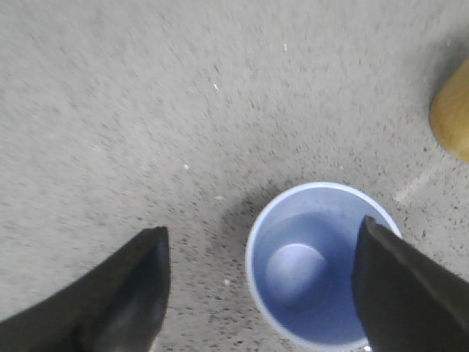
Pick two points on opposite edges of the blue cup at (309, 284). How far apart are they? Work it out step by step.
True span ≈ 7.8 cm
Endpoints: (292, 340), (340, 184)
Span in pixels = √((340 - 292)² + (340 - 184)²) = 163 px
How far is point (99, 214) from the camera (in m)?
0.297
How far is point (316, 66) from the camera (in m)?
0.352
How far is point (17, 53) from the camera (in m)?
0.341
